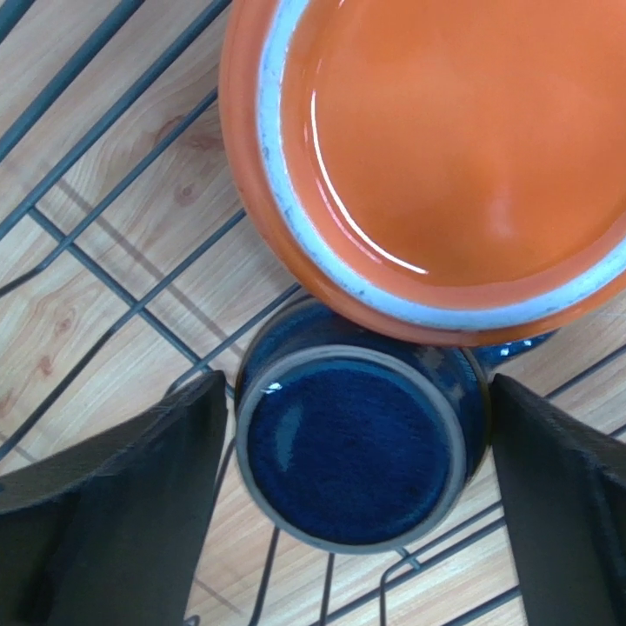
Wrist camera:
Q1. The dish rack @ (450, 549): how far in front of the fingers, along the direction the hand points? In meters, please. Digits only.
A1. 0.008

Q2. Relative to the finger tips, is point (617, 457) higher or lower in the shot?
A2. lower

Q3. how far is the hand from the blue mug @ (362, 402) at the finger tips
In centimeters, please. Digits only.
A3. 3.2

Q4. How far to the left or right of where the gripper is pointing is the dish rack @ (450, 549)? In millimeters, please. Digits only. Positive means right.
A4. 45

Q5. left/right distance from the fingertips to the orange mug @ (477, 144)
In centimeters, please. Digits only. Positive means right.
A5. 1.9

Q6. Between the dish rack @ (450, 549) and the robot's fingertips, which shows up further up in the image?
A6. the robot's fingertips

